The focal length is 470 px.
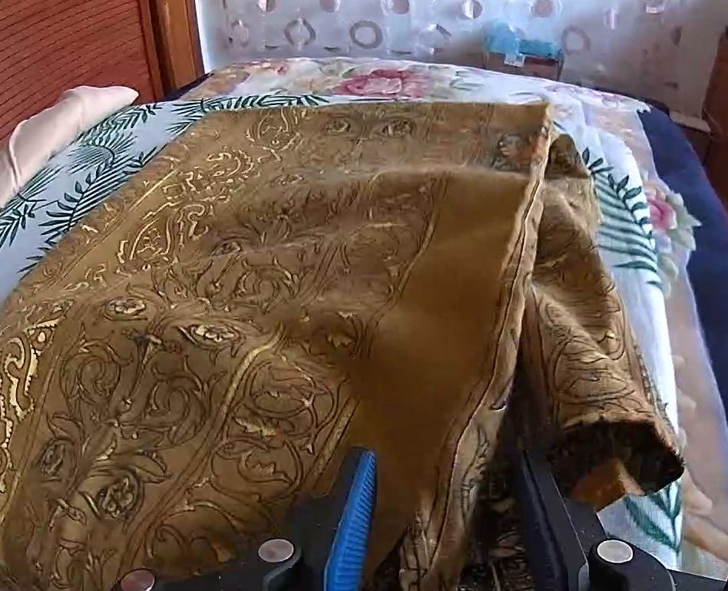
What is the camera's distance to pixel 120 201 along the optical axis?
10.23 inches

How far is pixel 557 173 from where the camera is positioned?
240mm

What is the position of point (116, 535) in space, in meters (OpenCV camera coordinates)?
(-0.076, 0.066, 0.113)

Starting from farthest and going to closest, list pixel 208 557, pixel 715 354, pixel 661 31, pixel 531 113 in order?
pixel 661 31, pixel 715 354, pixel 531 113, pixel 208 557

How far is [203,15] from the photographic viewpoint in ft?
6.716

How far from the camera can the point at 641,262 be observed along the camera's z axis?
206mm

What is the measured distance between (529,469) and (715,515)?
1.371ft

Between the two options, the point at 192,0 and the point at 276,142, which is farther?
the point at 192,0

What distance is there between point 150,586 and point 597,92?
1.515 m

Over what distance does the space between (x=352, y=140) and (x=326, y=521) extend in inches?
9.61

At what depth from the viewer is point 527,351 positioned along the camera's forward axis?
120 mm

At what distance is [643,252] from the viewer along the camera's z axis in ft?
0.695

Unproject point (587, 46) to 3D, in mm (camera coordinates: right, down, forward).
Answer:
(893, -1097, 1665)

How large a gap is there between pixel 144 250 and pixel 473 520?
199 millimetres

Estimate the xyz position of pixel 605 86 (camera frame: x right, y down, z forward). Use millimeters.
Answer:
(1007, -952, 1746)

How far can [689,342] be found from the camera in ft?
1.619

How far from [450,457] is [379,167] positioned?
178mm

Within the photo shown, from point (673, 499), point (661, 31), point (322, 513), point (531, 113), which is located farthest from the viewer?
point (661, 31)

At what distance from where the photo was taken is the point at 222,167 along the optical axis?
0.920 feet

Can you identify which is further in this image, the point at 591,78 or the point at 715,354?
the point at 591,78

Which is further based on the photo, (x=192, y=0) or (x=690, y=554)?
(x=192, y=0)

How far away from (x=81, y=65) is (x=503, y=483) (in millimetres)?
1374

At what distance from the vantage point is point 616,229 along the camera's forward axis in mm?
228
